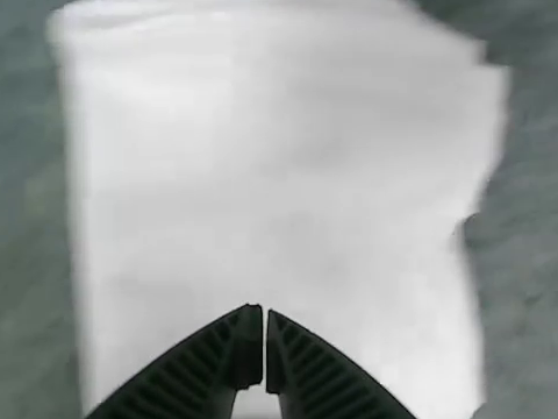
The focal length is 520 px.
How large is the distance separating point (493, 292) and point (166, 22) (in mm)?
165

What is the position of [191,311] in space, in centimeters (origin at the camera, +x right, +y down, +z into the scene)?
(-3.3, 3.8, 19.6)

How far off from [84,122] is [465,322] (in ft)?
0.558

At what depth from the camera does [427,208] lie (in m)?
0.205

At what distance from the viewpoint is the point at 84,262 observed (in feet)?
0.654

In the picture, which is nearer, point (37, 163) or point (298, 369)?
point (298, 369)

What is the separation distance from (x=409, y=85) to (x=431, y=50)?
15 millimetres

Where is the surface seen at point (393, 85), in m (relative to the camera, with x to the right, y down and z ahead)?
(0.042, -0.046, 0.195)

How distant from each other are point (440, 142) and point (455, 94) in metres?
0.018

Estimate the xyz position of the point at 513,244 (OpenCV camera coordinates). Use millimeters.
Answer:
(97, 15, 213)

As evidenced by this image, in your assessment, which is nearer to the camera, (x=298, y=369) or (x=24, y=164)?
(x=298, y=369)

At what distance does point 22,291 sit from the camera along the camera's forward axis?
0.202 meters

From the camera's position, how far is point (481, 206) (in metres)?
0.209

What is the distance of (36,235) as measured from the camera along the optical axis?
19.8 cm

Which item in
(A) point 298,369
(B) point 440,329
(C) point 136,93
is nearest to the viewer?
(A) point 298,369

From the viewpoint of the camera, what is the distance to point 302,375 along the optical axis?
10.5 centimetres

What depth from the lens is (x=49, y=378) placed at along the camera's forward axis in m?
0.210

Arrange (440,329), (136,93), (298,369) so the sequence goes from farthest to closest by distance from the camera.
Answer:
(440,329) > (136,93) > (298,369)

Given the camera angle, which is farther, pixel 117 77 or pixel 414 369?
pixel 414 369

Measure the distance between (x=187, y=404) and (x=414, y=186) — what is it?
0.133 metres

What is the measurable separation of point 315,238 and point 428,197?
0.048 meters

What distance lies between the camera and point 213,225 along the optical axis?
0.192 m

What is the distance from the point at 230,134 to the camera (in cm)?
18.6
